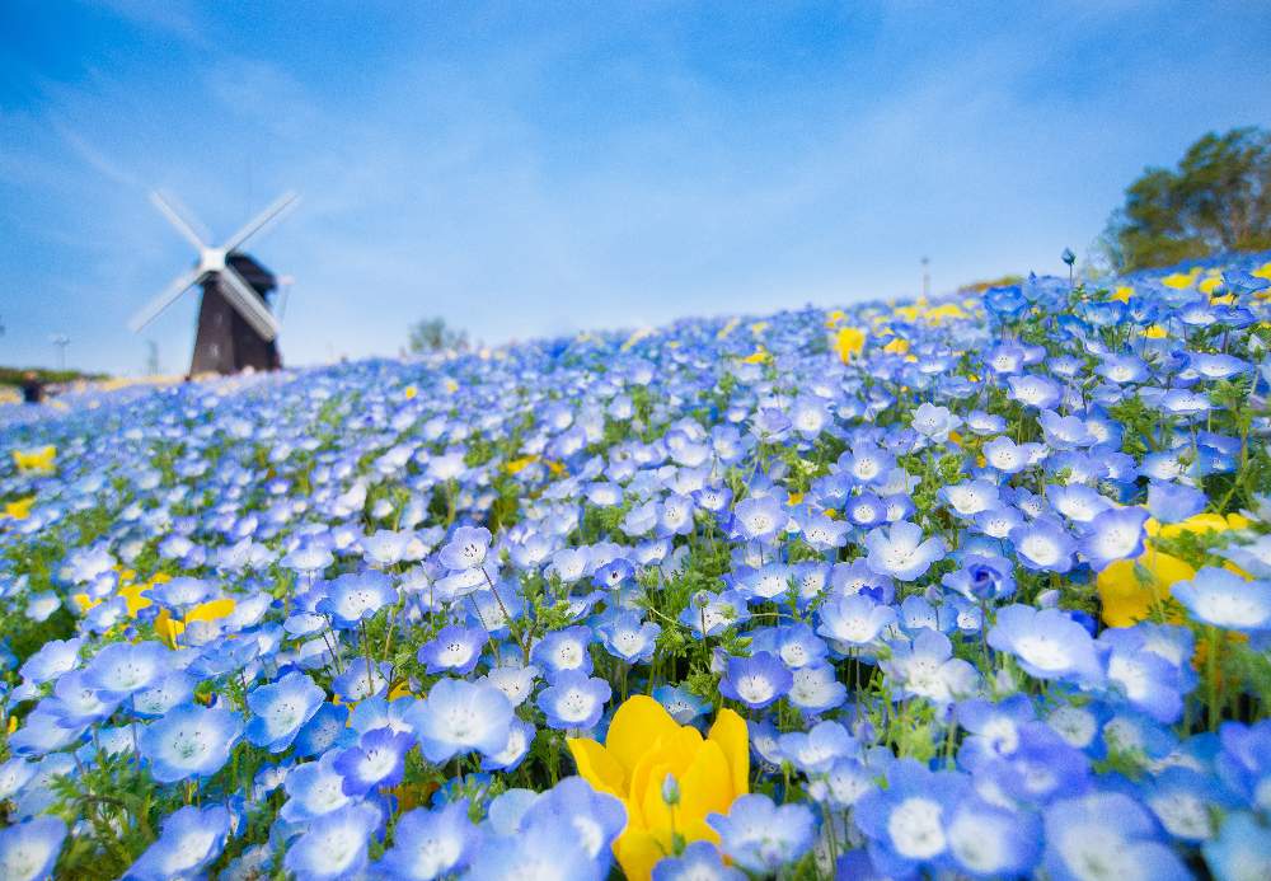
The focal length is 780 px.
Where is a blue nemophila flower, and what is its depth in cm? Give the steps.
Pixel: (1046, 643)
Edges: (997, 621), (1102, 670)
Size in pixels = sqrt((1102 - 997)^2 + (670 - 621)^2) = 116 px
True size ≈ 2.8 cm
Depth = focal length * true size / size in pixels = 780 * 2.8 / 116 = 18.8 cm
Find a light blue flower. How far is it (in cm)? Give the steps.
Pixel: (190, 741)
Edges: (145, 758), (242, 723)
Size in pixels = sqrt((242 - 145)^2 + (758 - 723)^2) = 103 px
True size ≈ 2.9 cm
Depth = focal length * true size / size in pixels = 780 * 2.9 / 103 = 22.0 cm
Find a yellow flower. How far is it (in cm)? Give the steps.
Pixel: (1155, 570)
Edges: (1103, 612), (1238, 514)
Size in pixels = sqrt((1238 - 1103)^2 + (612 - 514)^2) = 167 px
True size ≈ 4.7 cm
Depth = focal length * true size / size in pixels = 780 * 4.7 / 167 = 22.0 cm
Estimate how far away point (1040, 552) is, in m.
0.23
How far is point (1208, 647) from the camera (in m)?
0.19
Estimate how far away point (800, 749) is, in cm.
19.7
